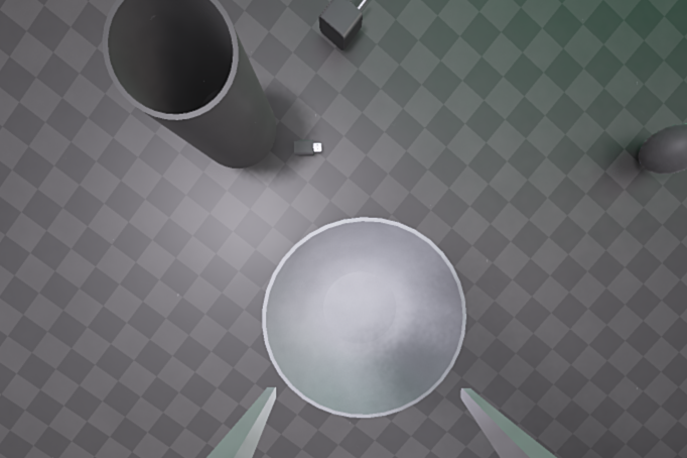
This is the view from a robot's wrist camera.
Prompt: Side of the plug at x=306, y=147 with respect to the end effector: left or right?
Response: Measured against the claw, the plug at x=306, y=147 lies left.

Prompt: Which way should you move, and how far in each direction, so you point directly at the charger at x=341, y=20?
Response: To face the charger at x=341, y=20 head-on, the hand should translate 0.013 metres left and 0.260 metres up.

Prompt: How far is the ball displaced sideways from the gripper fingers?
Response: Measured left/right from the fingertips, the ball sits 0.277 metres right.

